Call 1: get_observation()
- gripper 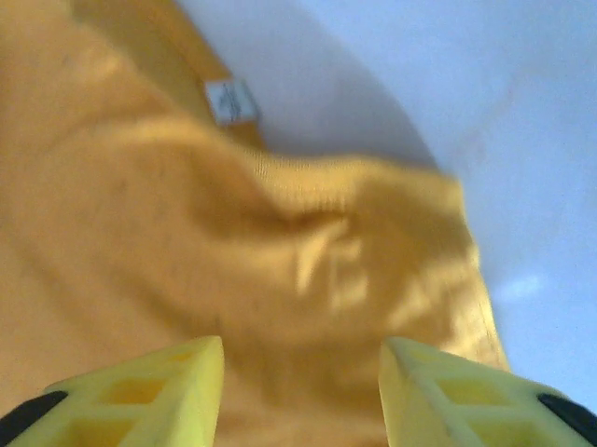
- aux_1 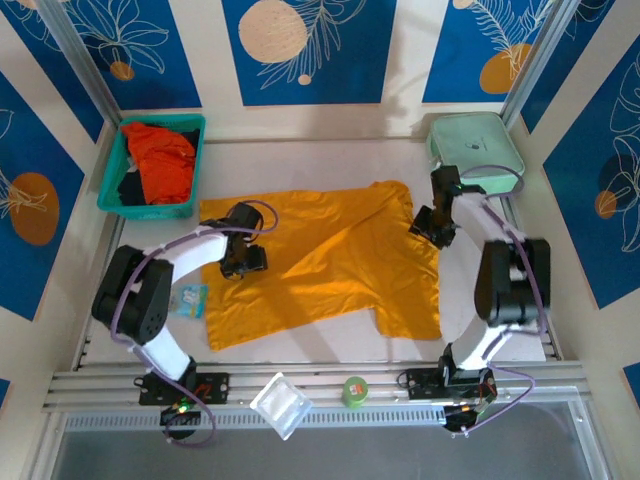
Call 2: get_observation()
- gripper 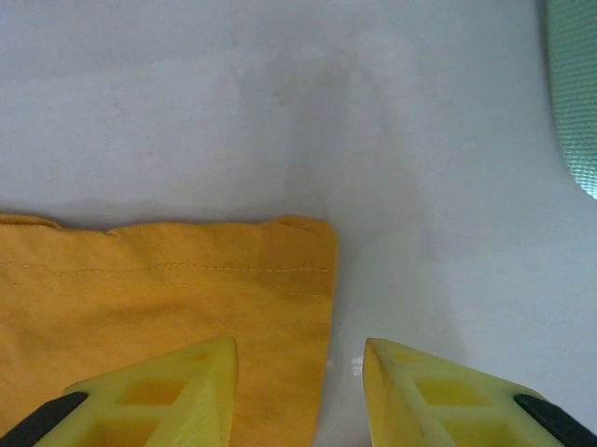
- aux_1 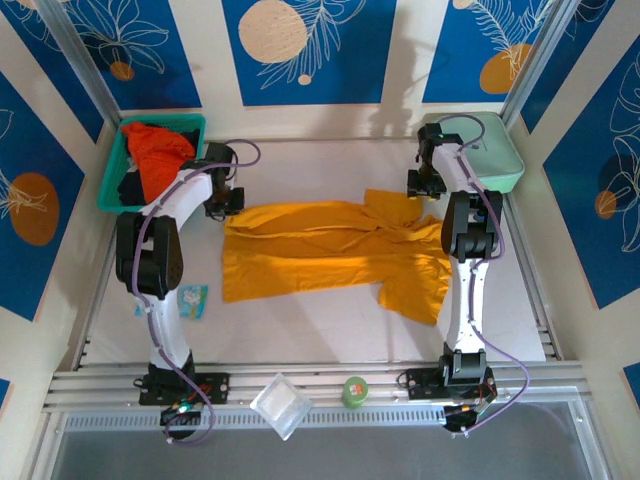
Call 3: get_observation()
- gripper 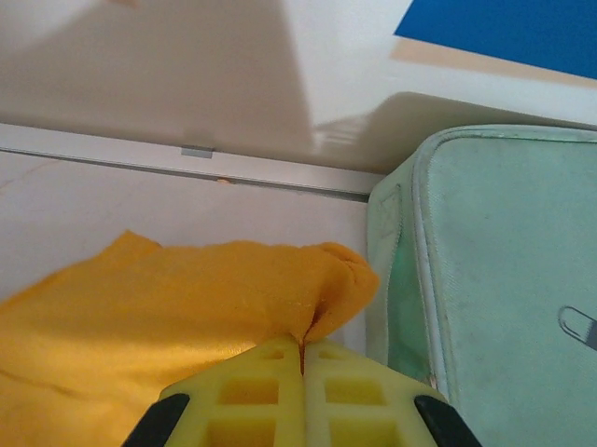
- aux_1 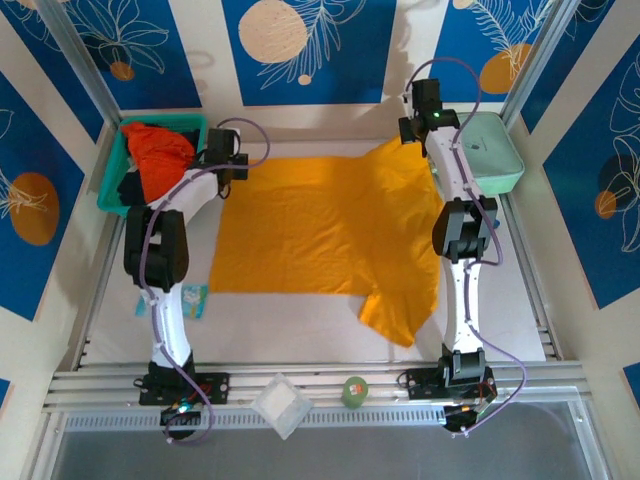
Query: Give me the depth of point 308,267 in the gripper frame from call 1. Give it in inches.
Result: ~5.8 inches
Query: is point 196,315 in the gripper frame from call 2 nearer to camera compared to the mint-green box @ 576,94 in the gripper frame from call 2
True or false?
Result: false
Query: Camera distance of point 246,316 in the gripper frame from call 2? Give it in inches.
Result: ~4.5 inches
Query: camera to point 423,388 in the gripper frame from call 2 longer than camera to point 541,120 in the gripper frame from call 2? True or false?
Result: false
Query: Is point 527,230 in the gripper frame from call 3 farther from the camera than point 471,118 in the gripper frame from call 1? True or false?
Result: true
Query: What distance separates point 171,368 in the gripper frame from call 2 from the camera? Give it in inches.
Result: ~2.9 inches
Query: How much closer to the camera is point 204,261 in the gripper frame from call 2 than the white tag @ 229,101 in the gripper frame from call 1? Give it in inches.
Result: 1.0 inches
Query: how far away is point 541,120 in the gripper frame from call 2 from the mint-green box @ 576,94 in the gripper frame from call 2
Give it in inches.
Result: ~0.5 inches
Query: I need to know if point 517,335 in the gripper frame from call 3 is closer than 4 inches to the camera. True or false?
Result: false
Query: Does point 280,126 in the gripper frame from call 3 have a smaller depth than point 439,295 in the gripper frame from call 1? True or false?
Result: false
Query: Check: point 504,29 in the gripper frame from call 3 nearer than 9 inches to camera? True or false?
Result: true
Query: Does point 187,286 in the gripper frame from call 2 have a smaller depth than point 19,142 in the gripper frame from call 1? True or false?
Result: true
